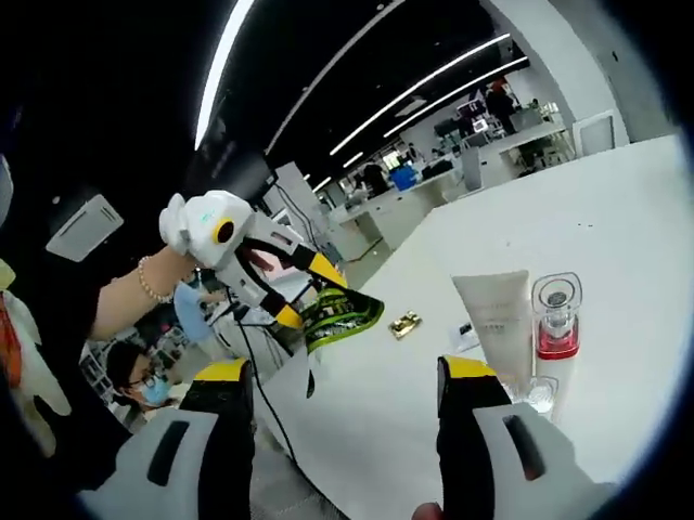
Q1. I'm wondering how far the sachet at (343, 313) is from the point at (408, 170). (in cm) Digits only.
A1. 282.6

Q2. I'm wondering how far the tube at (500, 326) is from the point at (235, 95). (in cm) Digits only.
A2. 298.8

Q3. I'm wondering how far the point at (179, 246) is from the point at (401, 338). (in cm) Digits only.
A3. 40.2

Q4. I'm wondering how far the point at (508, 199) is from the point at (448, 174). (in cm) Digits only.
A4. 206.1

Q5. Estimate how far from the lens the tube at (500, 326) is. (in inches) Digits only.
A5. 5.3

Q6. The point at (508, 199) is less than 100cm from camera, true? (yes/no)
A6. Yes

